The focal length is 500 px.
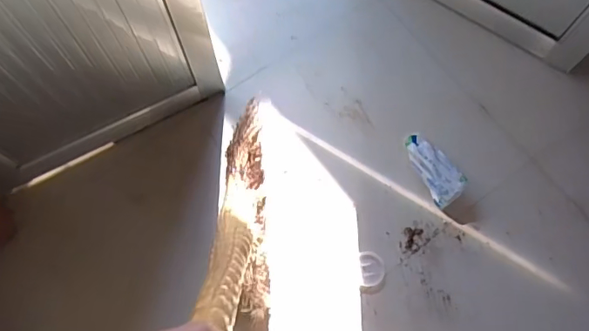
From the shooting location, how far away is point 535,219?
1262mm

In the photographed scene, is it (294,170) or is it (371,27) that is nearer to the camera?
(294,170)

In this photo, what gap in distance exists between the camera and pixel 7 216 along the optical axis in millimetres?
1178

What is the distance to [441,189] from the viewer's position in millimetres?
1210

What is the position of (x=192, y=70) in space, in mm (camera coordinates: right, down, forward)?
(-236, -220, 1164)

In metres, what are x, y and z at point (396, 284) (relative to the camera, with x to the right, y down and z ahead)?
(0.238, 0.279, 1.186)

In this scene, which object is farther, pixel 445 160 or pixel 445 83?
pixel 445 83

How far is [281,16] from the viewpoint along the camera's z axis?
144.5 cm

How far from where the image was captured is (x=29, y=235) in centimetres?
120.6

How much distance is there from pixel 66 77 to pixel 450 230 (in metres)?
0.930

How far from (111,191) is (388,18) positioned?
0.874 metres

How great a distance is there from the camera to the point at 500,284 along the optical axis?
1.207 m

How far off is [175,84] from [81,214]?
1.313 ft

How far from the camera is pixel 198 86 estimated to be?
1.288 metres

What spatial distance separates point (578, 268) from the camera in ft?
4.027

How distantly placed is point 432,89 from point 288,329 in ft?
2.327

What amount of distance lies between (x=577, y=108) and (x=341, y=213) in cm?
72.0

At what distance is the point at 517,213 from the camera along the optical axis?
1258mm

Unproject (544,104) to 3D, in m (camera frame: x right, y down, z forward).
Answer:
(0.682, -0.168, 1.379)

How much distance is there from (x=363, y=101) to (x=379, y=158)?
0.165 m

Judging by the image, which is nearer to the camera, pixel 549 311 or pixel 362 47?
pixel 549 311
